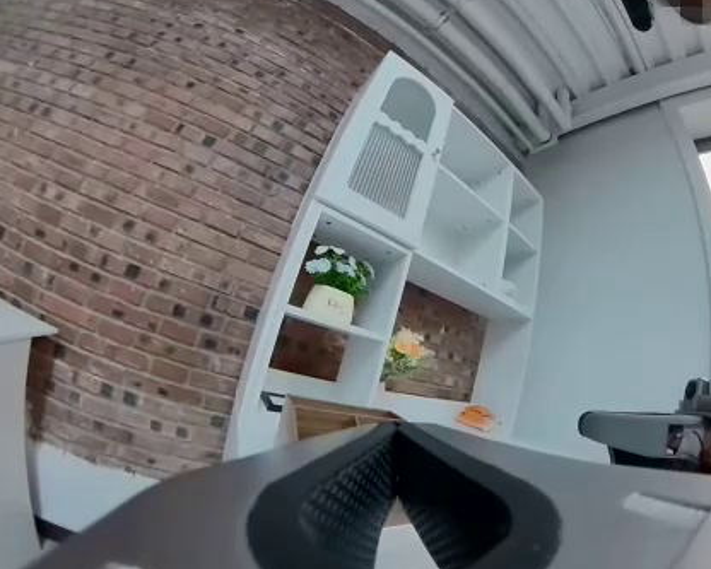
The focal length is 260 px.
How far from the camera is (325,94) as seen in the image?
0.98 meters

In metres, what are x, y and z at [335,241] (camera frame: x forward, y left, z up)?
(0.757, 0.059, 0.125)

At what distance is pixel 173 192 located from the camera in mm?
729

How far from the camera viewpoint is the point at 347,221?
0.63 m

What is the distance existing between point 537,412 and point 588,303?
2.051 feet

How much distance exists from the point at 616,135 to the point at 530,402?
1.82 meters

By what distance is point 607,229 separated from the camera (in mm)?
1004

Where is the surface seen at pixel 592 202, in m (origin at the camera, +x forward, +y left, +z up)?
(1.123, -1.380, 0.519)

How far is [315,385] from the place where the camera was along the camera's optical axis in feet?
2.55

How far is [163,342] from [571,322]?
170.8 cm

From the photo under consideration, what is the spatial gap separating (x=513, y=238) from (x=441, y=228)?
0.33 metres

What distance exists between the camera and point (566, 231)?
122.4 cm

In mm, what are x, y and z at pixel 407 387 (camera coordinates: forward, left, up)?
(1037, -216, -441)

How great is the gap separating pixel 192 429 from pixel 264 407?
359 mm

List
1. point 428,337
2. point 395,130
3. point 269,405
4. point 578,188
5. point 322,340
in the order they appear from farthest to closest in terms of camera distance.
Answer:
1. point 578,188
2. point 428,337
3. point 322,340
4. point 395,130
5. point 269,405

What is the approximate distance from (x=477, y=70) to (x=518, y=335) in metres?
1.54

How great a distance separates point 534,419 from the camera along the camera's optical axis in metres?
1.00

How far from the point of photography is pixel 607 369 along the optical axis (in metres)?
0.80

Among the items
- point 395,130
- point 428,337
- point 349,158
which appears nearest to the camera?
point 349,158

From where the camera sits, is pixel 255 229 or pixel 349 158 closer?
pixel 349 158

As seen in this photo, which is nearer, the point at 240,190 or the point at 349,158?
the point at 349,158

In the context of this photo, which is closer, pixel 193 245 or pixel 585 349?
pixel 193 245

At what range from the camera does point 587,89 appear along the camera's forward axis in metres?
1.15
